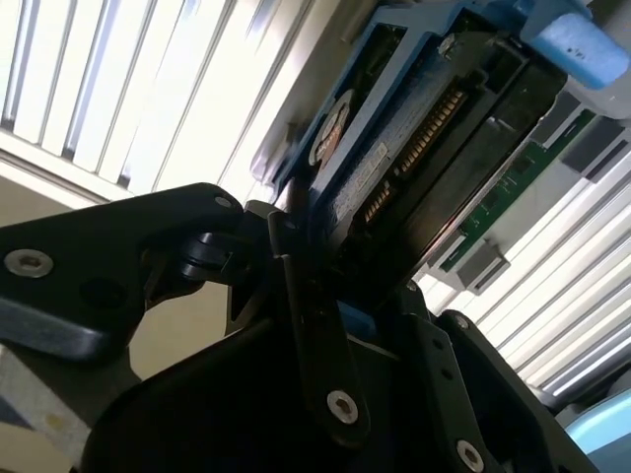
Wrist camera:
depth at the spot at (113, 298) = 6.9 centimetres
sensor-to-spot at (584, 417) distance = 36.3 centimetres
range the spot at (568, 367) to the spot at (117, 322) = 44.2 centimetres
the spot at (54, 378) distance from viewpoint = 6.0 centimetres
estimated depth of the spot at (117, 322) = 6.6 centimetres
